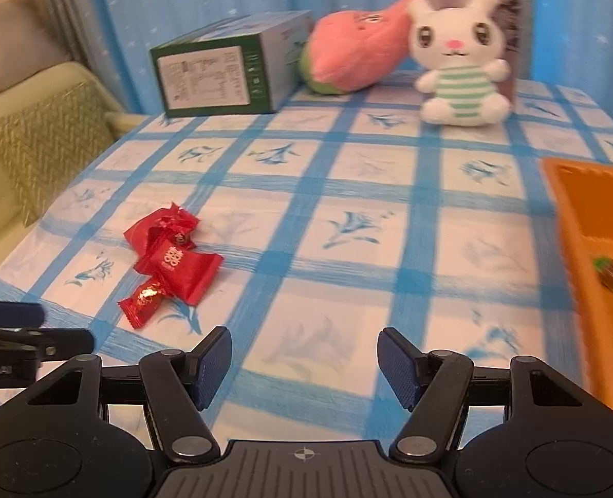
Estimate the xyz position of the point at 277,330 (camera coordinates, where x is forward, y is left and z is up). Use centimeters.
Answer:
(26.7, 2.0, -5.7)

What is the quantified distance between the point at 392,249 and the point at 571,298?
0.505 ft

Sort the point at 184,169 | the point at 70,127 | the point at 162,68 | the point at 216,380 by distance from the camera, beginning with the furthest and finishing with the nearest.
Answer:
1. the point at 70,127
2. the point at 162,68
3. the point at 184,169
4. the point at 216,380

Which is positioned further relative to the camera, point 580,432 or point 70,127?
point 70,127

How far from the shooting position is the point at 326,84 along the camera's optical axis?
0.54m

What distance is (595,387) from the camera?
0.17 metres

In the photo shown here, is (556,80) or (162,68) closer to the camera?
(162,68)

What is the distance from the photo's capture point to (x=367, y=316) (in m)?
0.27

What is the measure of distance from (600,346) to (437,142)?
12.91 inches

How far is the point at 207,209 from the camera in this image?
383mm

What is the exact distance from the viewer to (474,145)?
41.3cm

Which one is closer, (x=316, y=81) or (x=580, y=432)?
(x=580, y=432)

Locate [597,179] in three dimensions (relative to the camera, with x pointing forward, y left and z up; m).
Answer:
(0.257, -0.250, 0.059)

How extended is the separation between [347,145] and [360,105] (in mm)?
128

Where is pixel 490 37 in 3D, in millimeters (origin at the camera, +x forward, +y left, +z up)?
(375, -223, 253)

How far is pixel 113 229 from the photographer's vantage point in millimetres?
381

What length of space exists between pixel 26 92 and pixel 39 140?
0.23m

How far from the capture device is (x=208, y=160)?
0.45m

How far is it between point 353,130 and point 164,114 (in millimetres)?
353

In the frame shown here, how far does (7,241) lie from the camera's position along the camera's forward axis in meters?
1.00

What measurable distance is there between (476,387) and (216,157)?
0.43 m

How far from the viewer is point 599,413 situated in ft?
0.18

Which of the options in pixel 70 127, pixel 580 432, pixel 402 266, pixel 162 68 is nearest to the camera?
pixel 580 432
